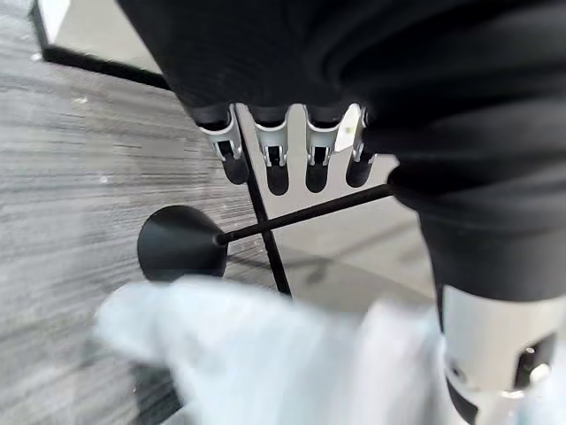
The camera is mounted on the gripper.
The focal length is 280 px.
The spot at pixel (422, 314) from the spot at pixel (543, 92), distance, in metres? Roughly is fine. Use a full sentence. The Euclidean distance from the spot at pixel (422, 314) to the spot at pixel (543, 92) measures 0.13 metres.
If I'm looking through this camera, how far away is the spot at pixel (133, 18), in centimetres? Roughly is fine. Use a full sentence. The spot at pixel (133, 18) appears at a camera distance of 6 centimetres.
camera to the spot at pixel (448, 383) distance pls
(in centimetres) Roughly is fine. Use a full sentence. The spot at pixel (448, 383) appears at a camera distance of 10 centimetres.
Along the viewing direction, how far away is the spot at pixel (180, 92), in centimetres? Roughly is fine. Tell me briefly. The spot at pixel (180, 92) sits 8 centimetres from the camera.
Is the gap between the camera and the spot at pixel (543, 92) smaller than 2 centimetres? no
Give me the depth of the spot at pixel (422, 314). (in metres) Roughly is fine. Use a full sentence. Relative to the camera, the spot at pixel (422, 314) sits at a depth of 0.15 metres.
